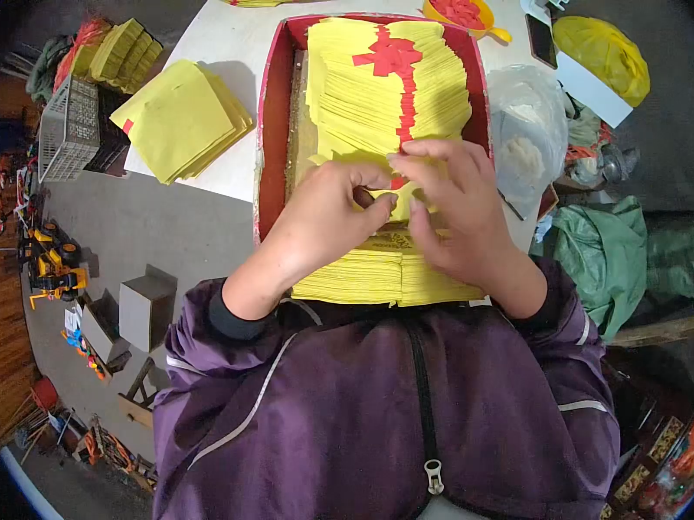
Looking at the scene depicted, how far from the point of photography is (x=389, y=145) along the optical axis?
0.26m

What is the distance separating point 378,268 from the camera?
269mm

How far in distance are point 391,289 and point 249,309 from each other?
0.467 ft

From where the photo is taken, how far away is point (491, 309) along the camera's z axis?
27.2cm

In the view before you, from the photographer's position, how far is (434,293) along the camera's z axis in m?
0.27

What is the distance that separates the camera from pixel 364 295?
0.898 feet

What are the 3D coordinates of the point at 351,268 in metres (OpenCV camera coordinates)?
(0.005, 0.009, 0.270)

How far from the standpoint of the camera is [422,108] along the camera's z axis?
24.5 centimetres

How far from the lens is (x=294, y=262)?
0.19 m

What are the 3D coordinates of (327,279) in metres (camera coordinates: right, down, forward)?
(-0.020, 0.020, 0.271)

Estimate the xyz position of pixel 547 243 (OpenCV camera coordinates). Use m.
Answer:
(0.757, -0.061, 0.795)

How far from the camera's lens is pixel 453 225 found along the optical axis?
0.640 ft

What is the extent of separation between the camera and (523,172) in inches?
14.50

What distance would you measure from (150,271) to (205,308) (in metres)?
1.29
